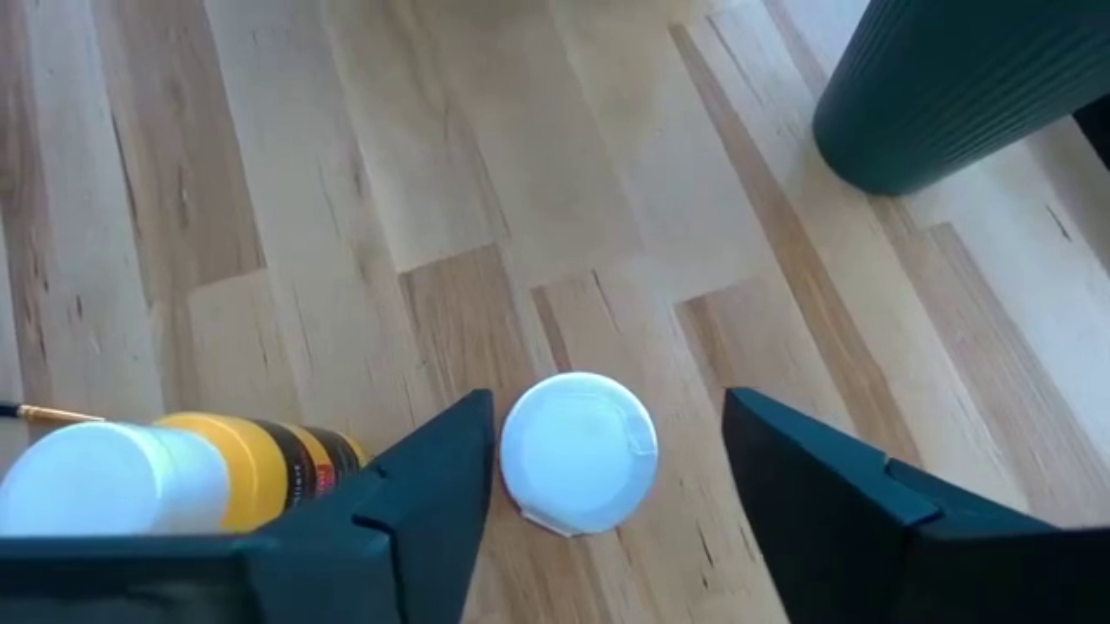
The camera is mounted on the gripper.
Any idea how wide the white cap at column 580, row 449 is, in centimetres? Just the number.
2.6

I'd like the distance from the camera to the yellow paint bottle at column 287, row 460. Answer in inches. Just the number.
5.2

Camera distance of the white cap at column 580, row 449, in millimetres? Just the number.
95

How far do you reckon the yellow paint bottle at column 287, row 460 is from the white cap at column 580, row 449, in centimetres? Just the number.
7.8

